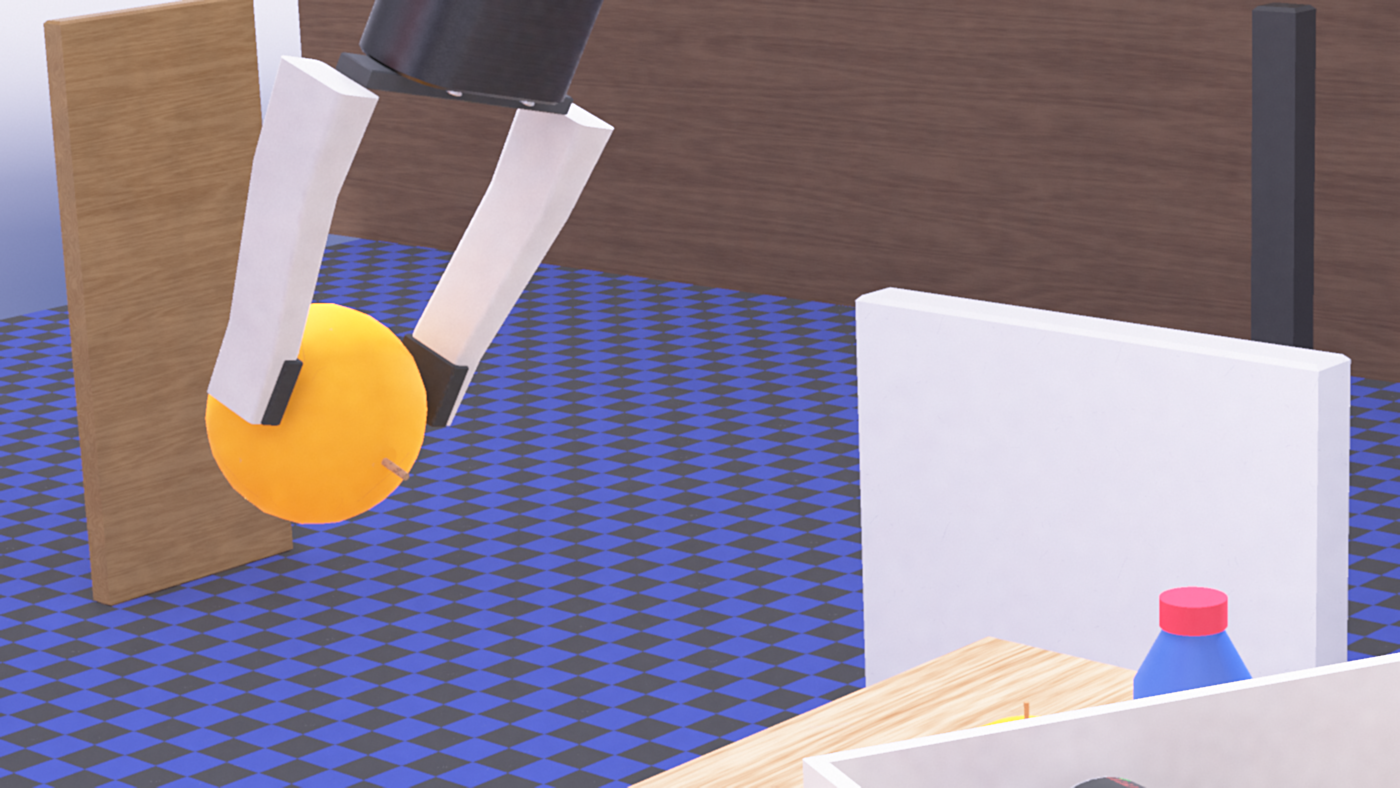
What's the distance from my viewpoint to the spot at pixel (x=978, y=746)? 127 cm.
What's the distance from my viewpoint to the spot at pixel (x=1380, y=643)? 391 cm.
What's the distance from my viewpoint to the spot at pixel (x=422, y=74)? 93 cm.
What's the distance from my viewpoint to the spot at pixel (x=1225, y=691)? 131 cm.
